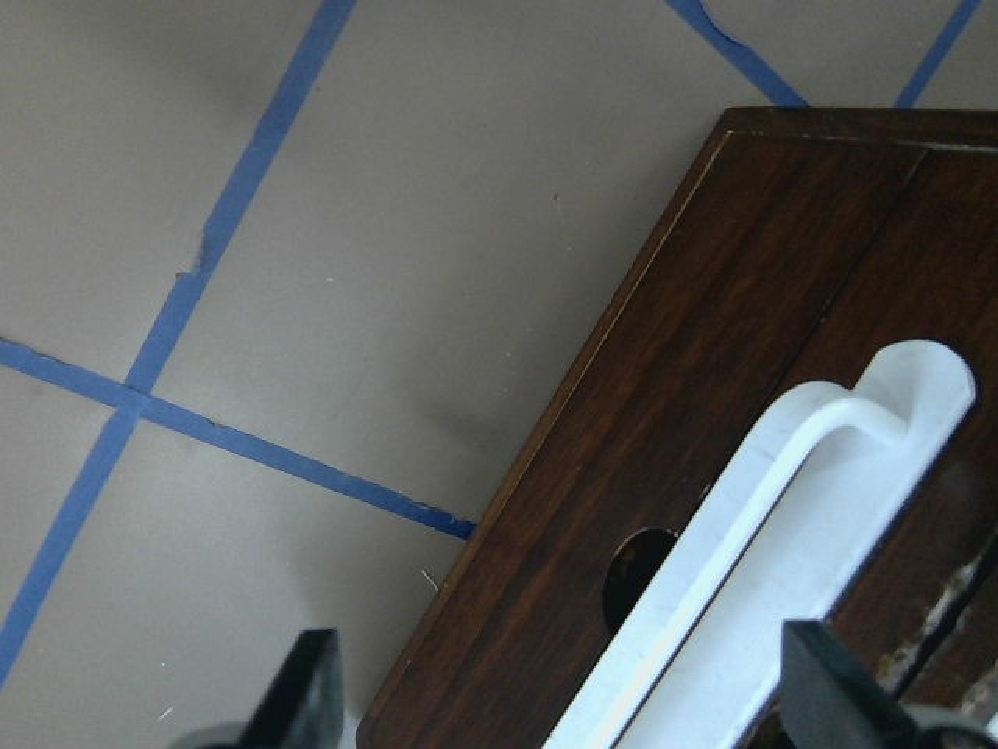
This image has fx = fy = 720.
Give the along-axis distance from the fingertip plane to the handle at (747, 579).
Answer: Approx. 37 mm.
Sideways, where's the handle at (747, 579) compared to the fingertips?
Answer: Close to 55 mm to the right.
